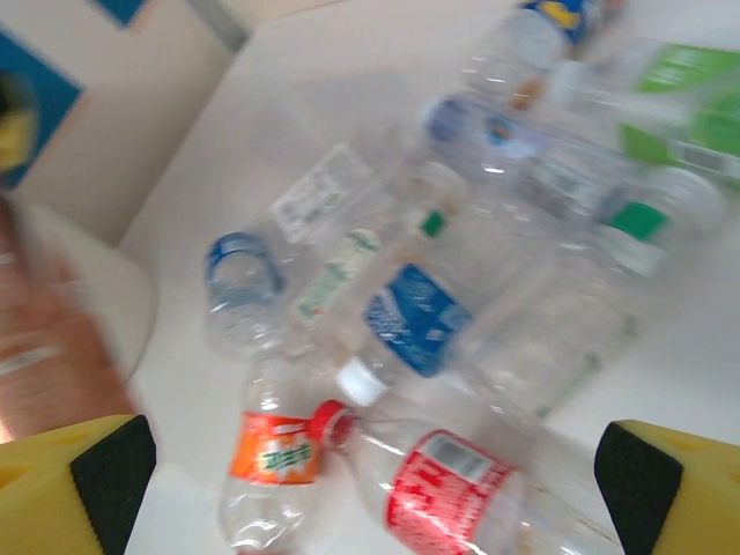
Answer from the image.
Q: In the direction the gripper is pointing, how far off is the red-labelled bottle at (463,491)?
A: It's 2.9 in.
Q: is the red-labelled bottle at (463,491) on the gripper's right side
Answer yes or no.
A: yes
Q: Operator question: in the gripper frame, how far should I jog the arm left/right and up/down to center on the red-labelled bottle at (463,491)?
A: It's 1.7 in to the right and 4.4 in down in the gripper's frame.
